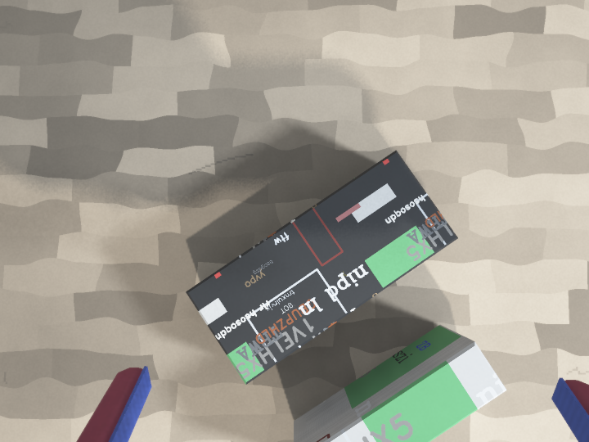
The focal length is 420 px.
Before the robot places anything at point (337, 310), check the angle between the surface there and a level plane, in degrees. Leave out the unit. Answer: 0
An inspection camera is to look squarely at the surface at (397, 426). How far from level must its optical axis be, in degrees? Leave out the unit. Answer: 90
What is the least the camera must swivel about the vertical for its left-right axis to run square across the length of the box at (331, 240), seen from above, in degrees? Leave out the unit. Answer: 55
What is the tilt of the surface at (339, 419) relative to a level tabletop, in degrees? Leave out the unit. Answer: 90
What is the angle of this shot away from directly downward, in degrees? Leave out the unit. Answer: 4
